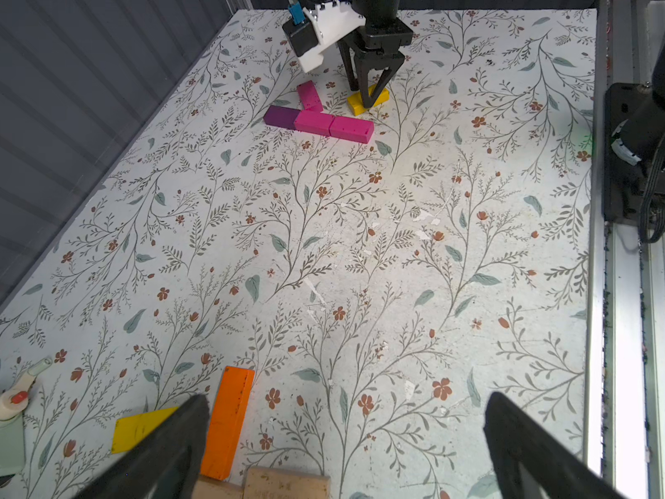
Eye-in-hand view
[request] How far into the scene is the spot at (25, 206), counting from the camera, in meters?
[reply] About 0.443 m.
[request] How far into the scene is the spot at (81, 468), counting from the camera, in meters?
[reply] About 0.304 m.
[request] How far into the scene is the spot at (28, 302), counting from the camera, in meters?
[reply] About 0.414 m.
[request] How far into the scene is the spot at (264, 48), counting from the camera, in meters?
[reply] About 0.563 m.
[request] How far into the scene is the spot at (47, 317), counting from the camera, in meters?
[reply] About 0.396 m.
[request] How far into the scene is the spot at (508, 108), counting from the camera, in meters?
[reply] About 0.377 m.
